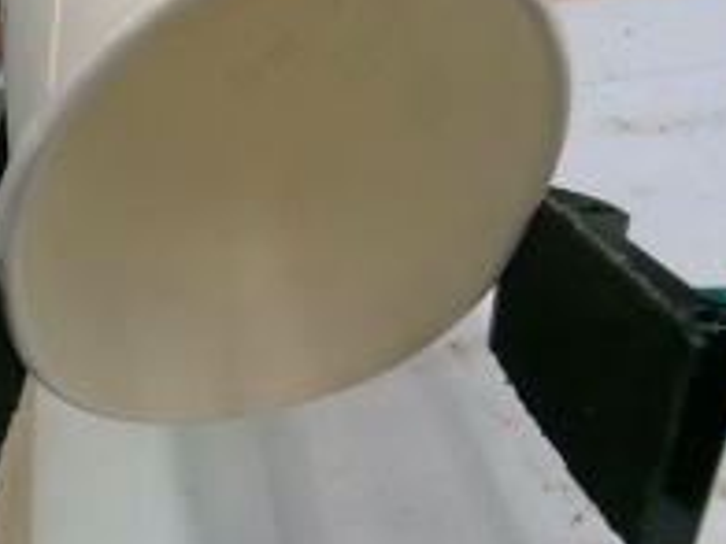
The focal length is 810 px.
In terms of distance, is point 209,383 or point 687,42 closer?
point 209,383

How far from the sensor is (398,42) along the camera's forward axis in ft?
0.280

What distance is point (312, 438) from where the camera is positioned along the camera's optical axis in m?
0.242

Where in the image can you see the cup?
(268,179)

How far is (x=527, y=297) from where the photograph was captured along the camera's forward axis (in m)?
0.110

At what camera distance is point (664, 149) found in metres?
0.397

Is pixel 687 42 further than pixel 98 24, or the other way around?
pixel 687 42

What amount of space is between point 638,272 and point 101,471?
182 mm

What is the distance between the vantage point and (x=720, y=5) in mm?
554

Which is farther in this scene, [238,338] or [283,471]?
[283,471]

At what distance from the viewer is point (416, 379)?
265mm

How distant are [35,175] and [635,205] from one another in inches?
12.46

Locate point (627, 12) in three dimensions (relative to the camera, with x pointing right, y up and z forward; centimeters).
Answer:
(16.1, 16.3, 55.0)

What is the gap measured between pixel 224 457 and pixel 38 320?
159 mm

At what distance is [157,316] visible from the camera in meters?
0.094

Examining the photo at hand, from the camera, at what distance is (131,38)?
0.215 ft

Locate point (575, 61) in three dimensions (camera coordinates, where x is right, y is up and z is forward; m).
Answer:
(0.114, 0.117, 0.482)
